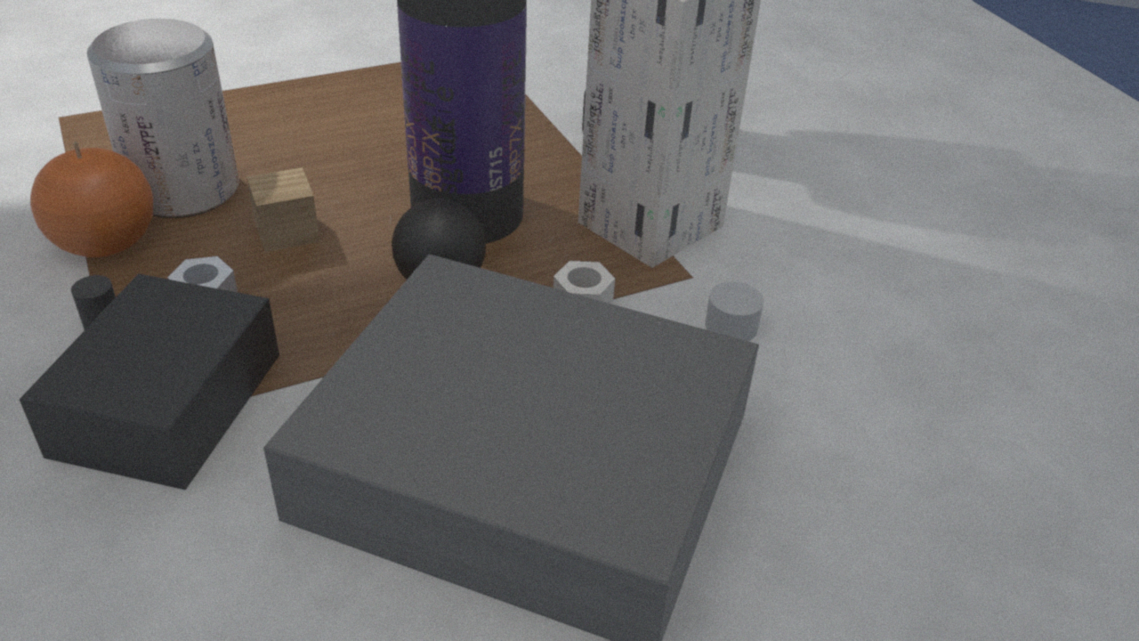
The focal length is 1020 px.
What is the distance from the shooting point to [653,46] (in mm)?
575

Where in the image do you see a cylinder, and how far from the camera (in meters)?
(734, 310), 0.595 meters

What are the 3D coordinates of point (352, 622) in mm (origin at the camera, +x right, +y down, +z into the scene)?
(-95, 133, 449)

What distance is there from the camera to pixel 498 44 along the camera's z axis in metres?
0.588

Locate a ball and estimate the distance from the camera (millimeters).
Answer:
(437,235), 591 millimeters

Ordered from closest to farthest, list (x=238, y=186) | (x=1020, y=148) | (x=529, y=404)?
(x=529, y=404), (x=238, y=186), (x=1020, y=148)

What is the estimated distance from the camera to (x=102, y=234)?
2.007 ft

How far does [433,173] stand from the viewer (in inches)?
25.14

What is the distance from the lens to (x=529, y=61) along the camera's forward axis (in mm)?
882

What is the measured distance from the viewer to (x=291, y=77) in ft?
2.761

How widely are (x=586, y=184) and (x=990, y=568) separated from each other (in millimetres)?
335

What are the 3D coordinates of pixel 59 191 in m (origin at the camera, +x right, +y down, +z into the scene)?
(-0.299, -0.075, 0.600)

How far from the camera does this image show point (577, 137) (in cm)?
78.5

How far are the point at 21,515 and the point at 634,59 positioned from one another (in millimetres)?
398

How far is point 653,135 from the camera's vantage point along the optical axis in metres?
0.605

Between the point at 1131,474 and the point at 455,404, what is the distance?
35.6 centimetres

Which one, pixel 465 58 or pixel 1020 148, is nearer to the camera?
pixel 465 58

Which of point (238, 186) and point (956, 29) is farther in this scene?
point (956, 29)

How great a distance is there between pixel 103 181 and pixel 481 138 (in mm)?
225
